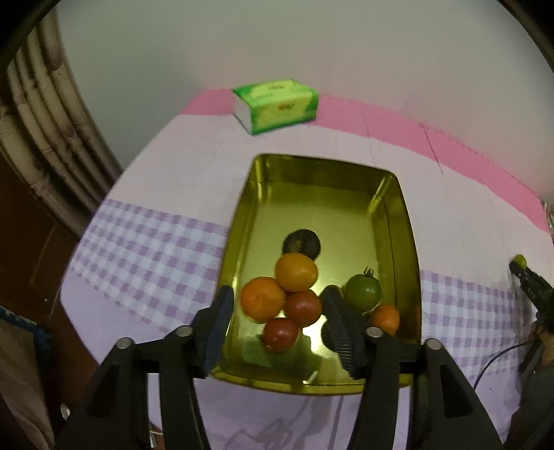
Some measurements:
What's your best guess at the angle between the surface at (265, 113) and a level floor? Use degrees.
90
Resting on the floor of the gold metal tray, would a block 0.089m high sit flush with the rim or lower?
No.
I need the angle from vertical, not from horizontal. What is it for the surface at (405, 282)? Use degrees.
0
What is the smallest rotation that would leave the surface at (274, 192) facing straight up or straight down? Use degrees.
1
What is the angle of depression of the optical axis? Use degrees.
58
